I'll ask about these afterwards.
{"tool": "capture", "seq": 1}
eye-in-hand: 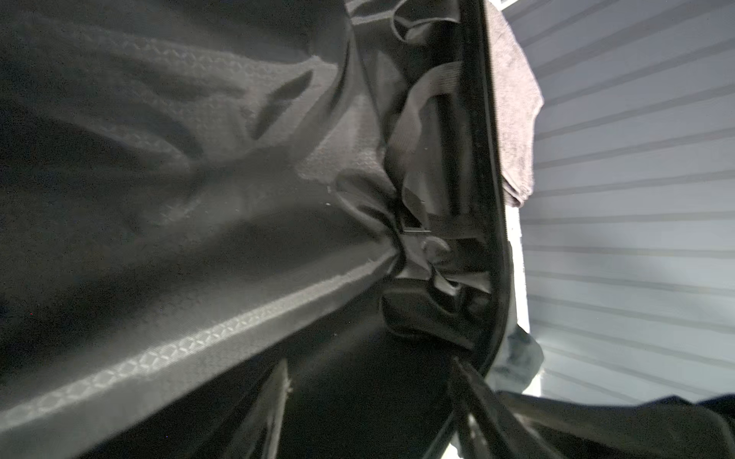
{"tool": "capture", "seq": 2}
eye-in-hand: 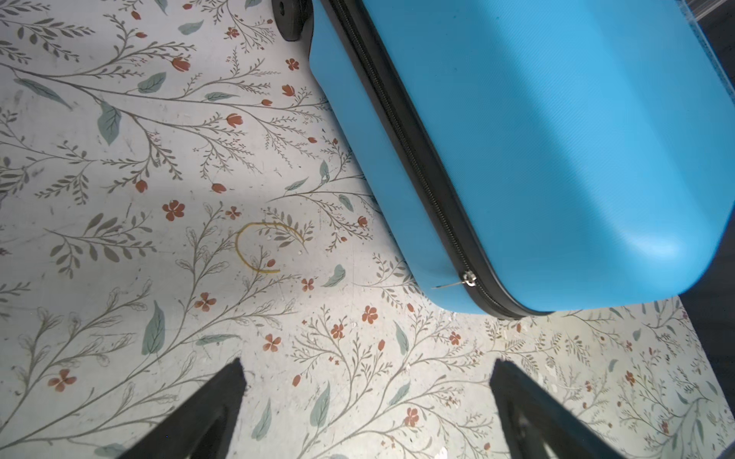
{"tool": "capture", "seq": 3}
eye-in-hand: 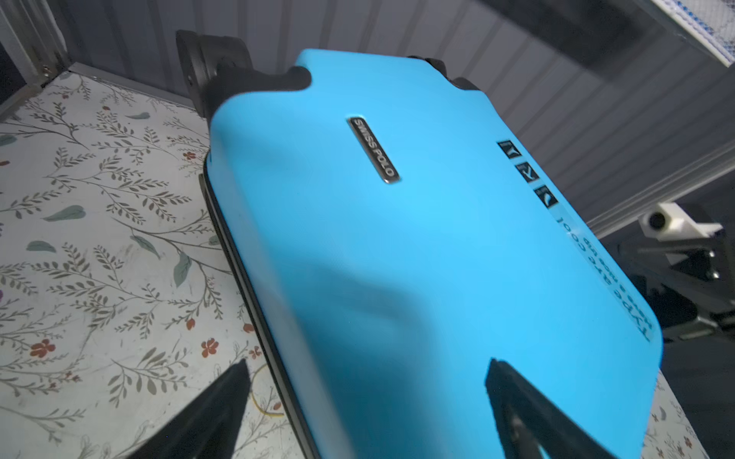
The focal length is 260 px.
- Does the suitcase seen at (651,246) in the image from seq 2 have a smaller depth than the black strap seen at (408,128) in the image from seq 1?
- yes
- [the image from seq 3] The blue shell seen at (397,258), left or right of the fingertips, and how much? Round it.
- 2 cm right
